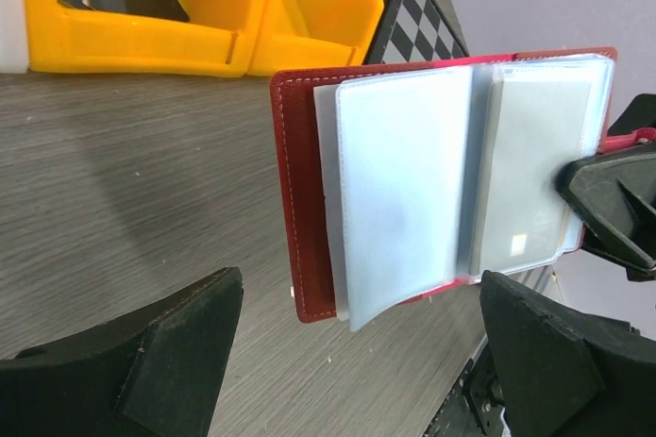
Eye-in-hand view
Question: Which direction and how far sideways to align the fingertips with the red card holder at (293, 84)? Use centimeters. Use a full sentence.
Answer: Seen from the wrist camera, the red card holder at (293, 84) is offset from the fingertips by 2.0 cm to the left.

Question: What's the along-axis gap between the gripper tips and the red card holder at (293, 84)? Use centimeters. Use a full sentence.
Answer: The axial distance from the jaws to the red card holder at (293, 84) is 3.5 cm.

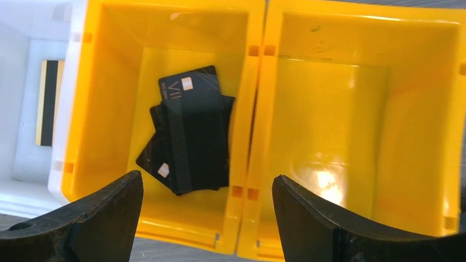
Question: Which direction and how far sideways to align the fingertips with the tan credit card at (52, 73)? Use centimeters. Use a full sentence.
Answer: Seen from the wrist camera, the tan credit card at (52, 73) is offset from the fingertips by 15.6 cm to the left.

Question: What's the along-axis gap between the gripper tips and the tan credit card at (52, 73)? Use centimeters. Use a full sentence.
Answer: The axial distance from the jaws to the tan credit card at (52, 73) is 14.6 cm.

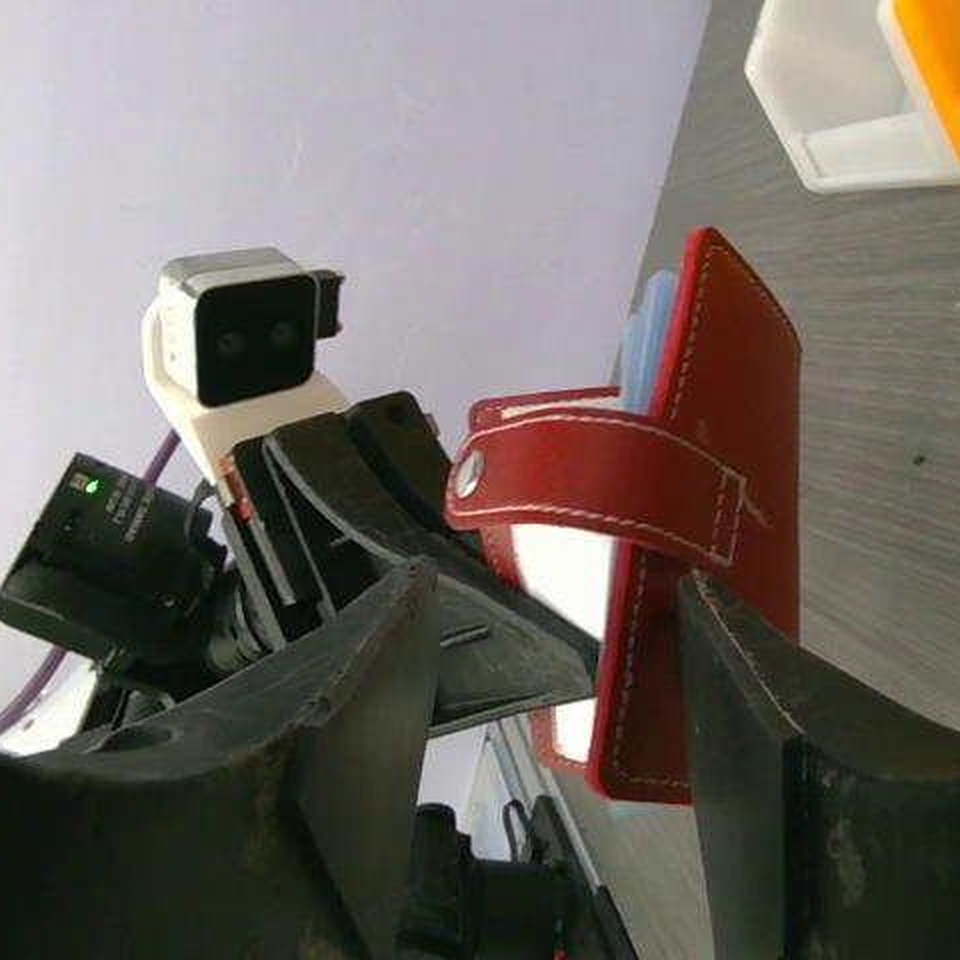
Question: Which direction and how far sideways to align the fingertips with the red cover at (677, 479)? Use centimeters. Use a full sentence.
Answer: Seen from the wrist camera, the red cover at (677, 479) is offset from the fingertips by 2.3 cm to the right.

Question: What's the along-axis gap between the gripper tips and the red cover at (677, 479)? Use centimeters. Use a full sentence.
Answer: The axial distance from the jaws to the red cover at (677, 479) is 2.2 cm.

